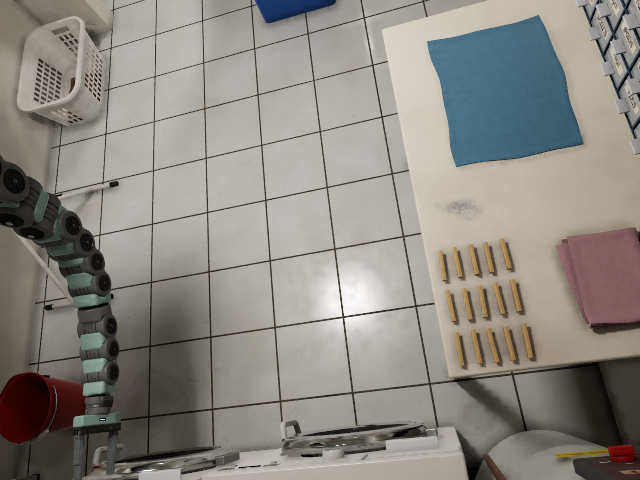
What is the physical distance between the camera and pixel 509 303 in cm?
103.8

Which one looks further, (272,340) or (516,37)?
(272,340)

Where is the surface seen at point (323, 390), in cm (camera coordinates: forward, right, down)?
(189.1, 1.4, 62.1)

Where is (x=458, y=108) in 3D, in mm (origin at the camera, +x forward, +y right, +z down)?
(1212, 366, -348)

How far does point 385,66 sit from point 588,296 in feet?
5.468

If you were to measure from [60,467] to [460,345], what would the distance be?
1986mm

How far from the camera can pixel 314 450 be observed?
1210 mm

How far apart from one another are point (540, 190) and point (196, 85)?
205.3 cm

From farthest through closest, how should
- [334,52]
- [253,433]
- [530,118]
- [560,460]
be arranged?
1. [334,52]
2. [253,433]
3. [530,118]
4. [560,460]

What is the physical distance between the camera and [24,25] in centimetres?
266.8

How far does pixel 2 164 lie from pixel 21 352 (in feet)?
5.332

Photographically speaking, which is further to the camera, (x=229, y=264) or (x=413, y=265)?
(x=229, y=264)

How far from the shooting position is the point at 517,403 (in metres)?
1.704

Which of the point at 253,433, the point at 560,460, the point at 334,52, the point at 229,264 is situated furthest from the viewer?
the point at 334,52

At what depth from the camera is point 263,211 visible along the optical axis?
2.218m

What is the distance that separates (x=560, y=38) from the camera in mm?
1206

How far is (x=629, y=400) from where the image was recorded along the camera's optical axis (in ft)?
4.791

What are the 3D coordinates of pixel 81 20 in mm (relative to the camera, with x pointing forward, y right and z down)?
(2567, -1336, -1230)

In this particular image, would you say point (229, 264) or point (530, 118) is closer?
point (530, 118)

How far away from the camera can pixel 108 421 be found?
4.114 ft

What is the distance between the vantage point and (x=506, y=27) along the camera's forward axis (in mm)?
1249

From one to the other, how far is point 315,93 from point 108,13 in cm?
155.4

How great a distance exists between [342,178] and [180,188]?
858 mm
